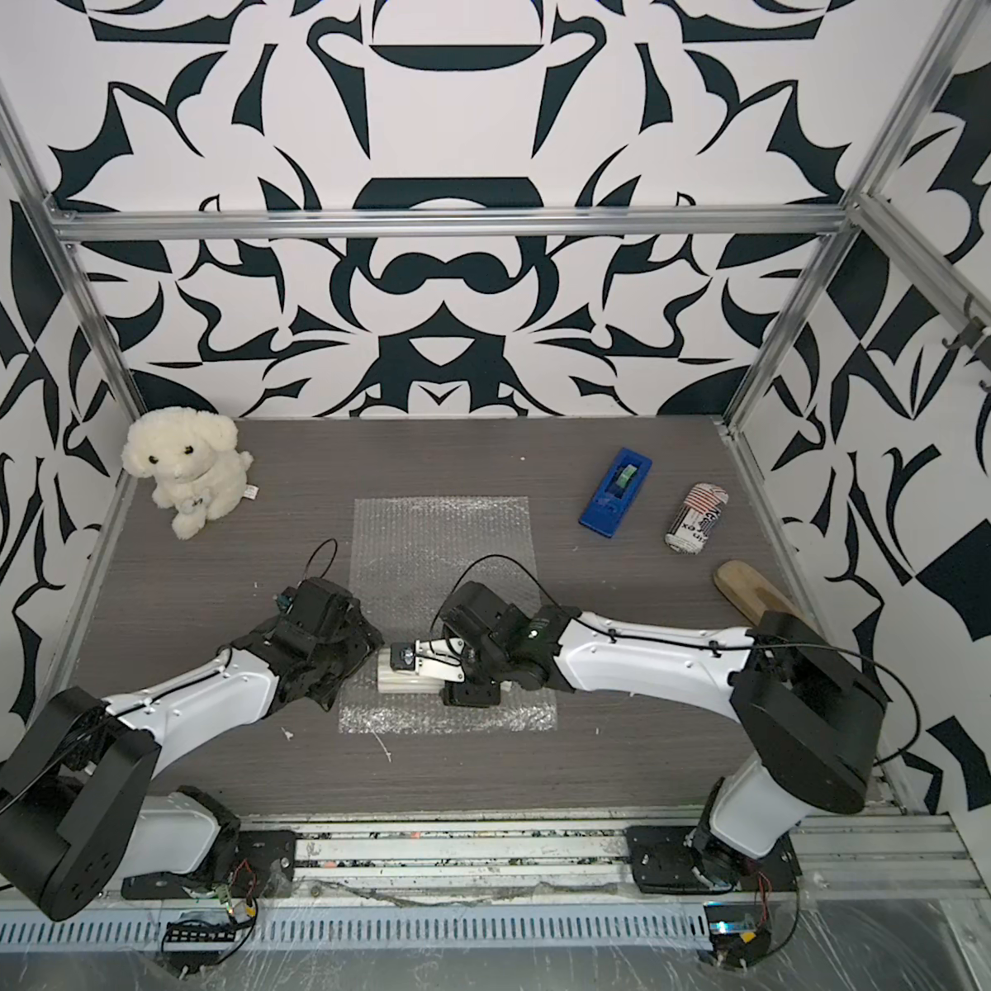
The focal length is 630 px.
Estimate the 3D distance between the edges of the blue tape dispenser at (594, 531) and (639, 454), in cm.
15.8
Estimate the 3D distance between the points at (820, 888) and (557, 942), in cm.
32.0
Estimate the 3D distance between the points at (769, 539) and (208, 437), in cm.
94.8
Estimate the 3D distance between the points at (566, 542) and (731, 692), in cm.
57.8
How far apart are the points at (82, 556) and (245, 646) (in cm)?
59.8
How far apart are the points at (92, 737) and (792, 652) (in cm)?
55.0
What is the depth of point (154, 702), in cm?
49.8
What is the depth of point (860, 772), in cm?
45.2
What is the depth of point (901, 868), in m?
0.758
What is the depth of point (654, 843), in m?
0.764
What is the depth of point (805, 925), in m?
0.717
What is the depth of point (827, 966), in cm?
69.6
